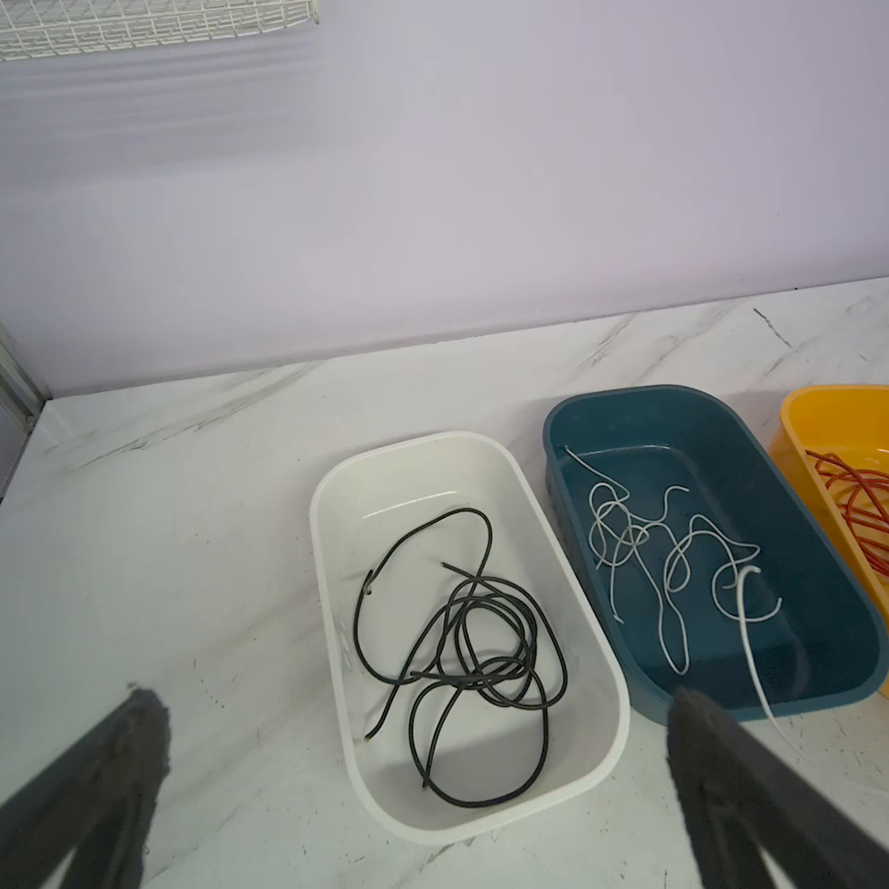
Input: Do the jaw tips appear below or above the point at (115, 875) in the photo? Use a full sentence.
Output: In the photo, the jaw tips are above the point at (115, 875).
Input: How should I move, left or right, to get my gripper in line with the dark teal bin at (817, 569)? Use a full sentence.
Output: Compared with the jaws, the dark teal bin at (817, 569) is off to the right.
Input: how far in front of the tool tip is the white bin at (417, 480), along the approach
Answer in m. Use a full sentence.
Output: In the pointing direction, the distance still to close between the jaws and the white bin at (417, 480) is 0.307 m.
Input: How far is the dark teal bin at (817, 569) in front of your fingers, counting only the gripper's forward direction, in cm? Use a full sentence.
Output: Counting only the direction the gripper points, the dark teal bin at (817, 569) is ahead of the jaw tips by 20.1 cm.
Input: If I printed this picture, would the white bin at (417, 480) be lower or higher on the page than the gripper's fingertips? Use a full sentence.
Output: In the picture, the white bin at (417, 480) appears higher than the gripper's fingertips.
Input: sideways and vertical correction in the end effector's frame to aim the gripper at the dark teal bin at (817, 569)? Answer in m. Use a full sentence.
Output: Aligning the claw with the dark teal bin at (817, 569) in gripper coordinates takes 0.272 m to the right and 0.139 m down.
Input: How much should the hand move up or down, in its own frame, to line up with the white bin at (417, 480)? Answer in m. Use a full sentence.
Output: The gripper's vertical error to the white bin at (417, 480), expressed in its own frame, is 0.136 m down.
